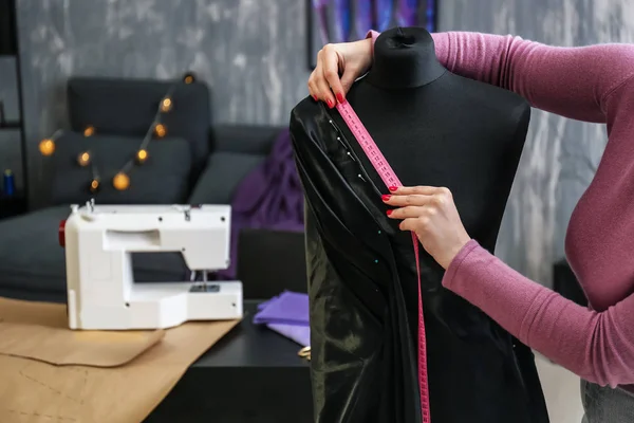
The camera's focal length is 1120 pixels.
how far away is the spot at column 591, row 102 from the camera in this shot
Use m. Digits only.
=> 2.00
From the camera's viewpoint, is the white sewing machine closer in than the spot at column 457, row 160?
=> No
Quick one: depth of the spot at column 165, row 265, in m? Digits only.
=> 3.38
